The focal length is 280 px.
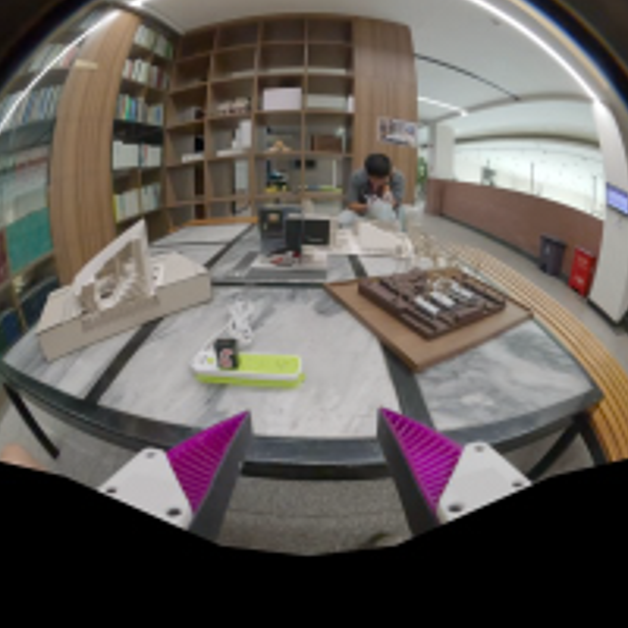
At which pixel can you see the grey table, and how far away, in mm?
[334,381], 486 mm

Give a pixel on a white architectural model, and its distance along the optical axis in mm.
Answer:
[130, 271], 610 mm

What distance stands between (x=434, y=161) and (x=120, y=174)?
23.211ft

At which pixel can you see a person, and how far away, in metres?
[375,186], 1.997 metres

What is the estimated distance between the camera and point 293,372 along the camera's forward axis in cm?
46.2

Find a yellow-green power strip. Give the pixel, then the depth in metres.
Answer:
[249,359], 0.484 metres

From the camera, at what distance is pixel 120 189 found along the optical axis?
6.948 feet

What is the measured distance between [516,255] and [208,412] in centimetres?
549.0

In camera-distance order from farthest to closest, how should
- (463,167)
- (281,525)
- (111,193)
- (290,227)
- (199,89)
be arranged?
1. (463,167)
2. (199,89)
3. (111,193)
4. (290,227)
5. (281,525)

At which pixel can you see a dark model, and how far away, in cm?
(434, 299), 69.9 cm

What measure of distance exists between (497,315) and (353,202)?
68.74 inches

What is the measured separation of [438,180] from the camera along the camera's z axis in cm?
624.6

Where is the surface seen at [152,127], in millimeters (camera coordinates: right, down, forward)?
(-1776, -2050, 2072)

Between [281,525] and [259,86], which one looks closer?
[281,525]

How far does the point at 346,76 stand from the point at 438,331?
3.10 meters

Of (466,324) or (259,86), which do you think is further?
(259,86)

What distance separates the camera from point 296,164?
6.20m

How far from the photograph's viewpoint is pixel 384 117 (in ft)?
7.76

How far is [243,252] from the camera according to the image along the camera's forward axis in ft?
3.94

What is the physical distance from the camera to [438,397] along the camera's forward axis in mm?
443

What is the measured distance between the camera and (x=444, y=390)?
1.498 feet

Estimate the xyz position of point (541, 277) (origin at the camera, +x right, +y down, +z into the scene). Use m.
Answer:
(3.436, -0.511, 3.007)
